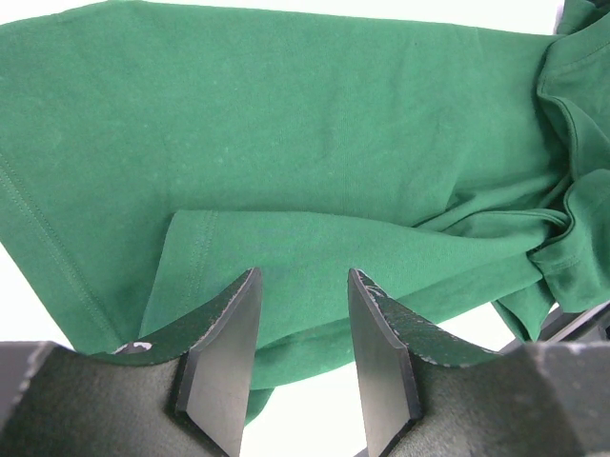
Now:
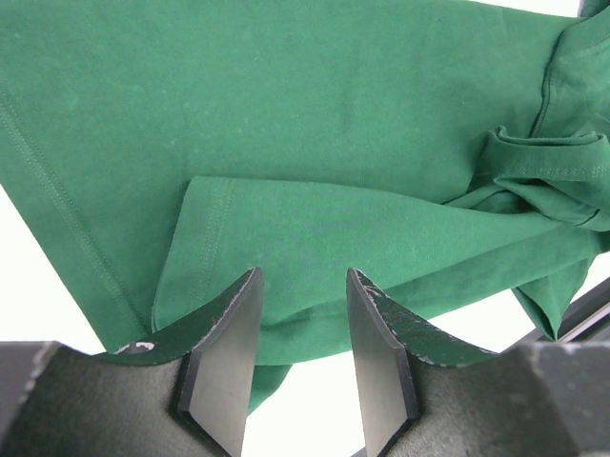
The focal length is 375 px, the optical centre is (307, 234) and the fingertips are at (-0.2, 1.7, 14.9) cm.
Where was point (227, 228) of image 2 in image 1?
[209, 264]
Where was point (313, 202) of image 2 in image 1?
[293, 233]
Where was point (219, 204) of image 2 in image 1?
[201, 239]
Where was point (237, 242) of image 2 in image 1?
[219, 277]
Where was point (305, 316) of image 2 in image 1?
[286, 341]
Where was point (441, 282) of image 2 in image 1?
[421, 299]
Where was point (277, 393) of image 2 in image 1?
[261, 416]
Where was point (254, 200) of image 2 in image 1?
[236, 234]
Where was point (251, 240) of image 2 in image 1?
[232, 274]
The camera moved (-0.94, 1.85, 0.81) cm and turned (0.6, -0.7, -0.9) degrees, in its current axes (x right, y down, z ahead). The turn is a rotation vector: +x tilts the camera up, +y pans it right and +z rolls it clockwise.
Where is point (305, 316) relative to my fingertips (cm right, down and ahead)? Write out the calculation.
Match in image 1: (286, 341)
Lens distortion: small
With the camera's turn undone = (286, 341) rotated by (-0.6, 0.7, 0.9) degrees = (289, 345)
Shift in y = 345 - 316 = 29 px
Pixels from centre = 345 - 234 = 111 px
Depth = (focal length × move down - pixels from centre × move ahead) / shift = (375 × 1.85 - 111 × 0.81) / 29 = (693.75 - 89.91) / 29 = 603.84 / 29 = 20.8 cm
Right of the camera = (x - centre x) × depth / focal length = (305 - 307) × 20.8 / 375 = -0.1 cm
Down from the camera = (y - centre y) × depth / focal length = (316 - 234) × 20.8 / 375 = 4.5 cm
From the fingertips = (right, down, depth) - fingertips = (-0.1, 4.5, 20.8) - (-0.2, 1.7, 14.9) = (0.1, 2.8, 5.9) cm
Between the fingers? no
